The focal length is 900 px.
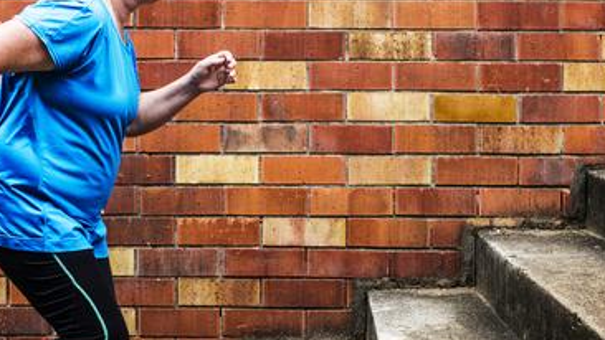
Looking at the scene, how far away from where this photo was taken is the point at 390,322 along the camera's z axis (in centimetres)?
277

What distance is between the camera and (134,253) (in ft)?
10.6

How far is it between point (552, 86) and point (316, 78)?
849mm

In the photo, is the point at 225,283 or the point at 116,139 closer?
the point at 116,139

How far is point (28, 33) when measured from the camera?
7.10ft

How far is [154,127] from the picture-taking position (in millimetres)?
2780

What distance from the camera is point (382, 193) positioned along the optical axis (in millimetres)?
3220

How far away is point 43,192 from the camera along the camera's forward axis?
228 centimetres

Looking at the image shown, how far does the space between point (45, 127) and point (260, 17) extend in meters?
1.14

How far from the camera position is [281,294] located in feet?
10.6

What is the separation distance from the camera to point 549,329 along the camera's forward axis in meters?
2.25

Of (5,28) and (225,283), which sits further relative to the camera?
(225,283)

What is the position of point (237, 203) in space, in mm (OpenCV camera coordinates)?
(-235, 122, 3226)

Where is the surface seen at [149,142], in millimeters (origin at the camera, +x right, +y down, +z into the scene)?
(-548, -97, 3228)

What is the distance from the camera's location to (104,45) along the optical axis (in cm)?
233

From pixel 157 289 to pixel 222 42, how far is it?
3.02 feet

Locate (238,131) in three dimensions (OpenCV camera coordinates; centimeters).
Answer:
(-23, -14, 323)

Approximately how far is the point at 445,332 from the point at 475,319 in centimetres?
19

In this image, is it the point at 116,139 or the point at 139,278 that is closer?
the point at 116,139

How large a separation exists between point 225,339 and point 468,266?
917 millimetres

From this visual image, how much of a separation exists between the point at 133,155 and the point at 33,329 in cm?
73
